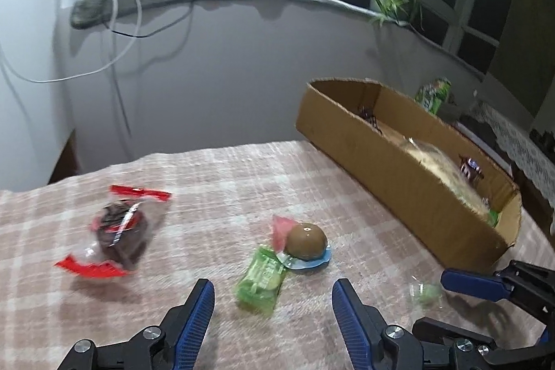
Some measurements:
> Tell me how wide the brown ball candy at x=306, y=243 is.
27 millimetres
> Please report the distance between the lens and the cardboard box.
159 millimetres
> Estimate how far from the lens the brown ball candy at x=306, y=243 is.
160 millimetres
